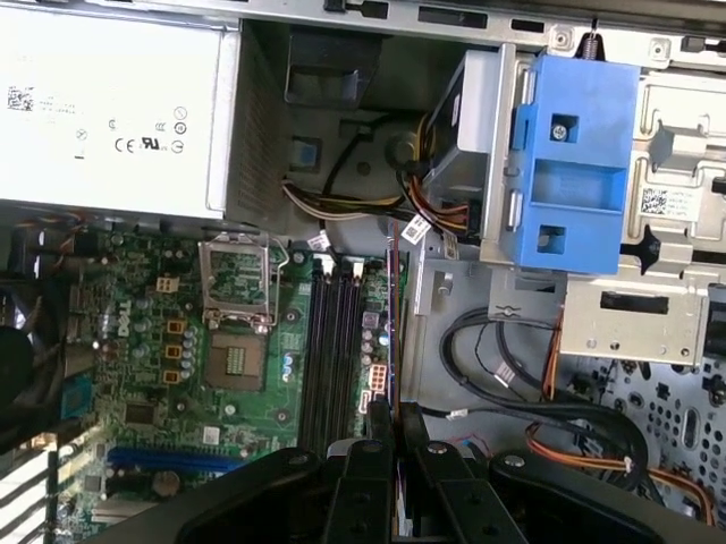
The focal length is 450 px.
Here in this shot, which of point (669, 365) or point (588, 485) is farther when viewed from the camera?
point (669, 365)

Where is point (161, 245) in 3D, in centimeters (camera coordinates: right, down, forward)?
(-14.6, -2.3, 32.2)

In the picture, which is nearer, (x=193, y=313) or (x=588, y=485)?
(x=588, y=485)

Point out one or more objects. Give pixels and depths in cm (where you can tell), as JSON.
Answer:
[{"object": "ram", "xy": [391, 307]}, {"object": "blue drive bracket", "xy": [573, 159], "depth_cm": 17.2}, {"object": "CPU socket", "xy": [239, 353], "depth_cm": 32.7}]

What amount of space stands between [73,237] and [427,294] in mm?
243

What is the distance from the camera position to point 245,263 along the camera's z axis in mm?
324

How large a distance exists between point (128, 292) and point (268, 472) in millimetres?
271

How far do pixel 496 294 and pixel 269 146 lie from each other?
0.541 ft

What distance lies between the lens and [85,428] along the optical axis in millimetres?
329

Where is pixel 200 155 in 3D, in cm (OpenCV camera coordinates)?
(-6.6, -4.9, 18.1)

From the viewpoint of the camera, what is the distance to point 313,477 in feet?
0.337

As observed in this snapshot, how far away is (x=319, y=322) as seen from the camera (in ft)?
1.055

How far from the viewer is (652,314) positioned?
0.184 m

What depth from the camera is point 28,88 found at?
17.9 centimetres

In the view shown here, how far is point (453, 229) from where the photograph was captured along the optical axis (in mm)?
302

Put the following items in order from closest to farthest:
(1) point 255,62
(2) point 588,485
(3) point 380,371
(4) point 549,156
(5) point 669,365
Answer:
(2) point 588,485
(4) point 549,156
(1) point 255,62
(5) point 669,365
(3) point 380,371

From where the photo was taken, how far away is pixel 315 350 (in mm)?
323

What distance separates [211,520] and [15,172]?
0.568 feet
